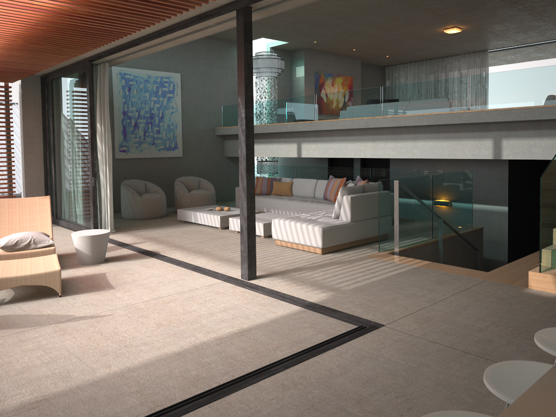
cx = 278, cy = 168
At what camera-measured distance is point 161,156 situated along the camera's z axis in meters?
11.5

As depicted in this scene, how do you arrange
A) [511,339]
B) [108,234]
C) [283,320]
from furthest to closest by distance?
[108,234] → [283,320] → [511,339]

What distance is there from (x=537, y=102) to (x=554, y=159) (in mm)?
2431

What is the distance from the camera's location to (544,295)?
4.55 metres

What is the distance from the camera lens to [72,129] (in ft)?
28.1

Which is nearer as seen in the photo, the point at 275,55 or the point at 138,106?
the point at 138,106

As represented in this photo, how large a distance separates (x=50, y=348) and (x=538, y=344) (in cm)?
323

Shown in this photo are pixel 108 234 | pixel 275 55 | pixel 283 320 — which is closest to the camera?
pixel 283 320

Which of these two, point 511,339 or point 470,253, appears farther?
point 470,253

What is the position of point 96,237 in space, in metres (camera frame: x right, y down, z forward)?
(-2.28, 0.87, 6.05)

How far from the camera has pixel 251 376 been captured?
305 cm

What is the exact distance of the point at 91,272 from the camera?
5738 mm

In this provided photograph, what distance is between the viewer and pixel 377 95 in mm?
9005

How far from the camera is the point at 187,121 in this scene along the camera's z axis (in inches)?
473

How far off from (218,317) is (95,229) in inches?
118

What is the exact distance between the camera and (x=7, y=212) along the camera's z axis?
6.39 m

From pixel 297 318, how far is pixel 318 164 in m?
8.63

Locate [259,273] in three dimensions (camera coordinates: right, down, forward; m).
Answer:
(-0.21, 1.21, 5.50)

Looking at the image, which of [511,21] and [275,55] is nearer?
[511,21]

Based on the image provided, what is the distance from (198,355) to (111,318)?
3.85ft

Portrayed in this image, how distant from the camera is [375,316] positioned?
4.07 metres

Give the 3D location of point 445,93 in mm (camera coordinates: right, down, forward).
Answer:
(2792, -1243, 7998)

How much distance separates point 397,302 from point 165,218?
6.54m
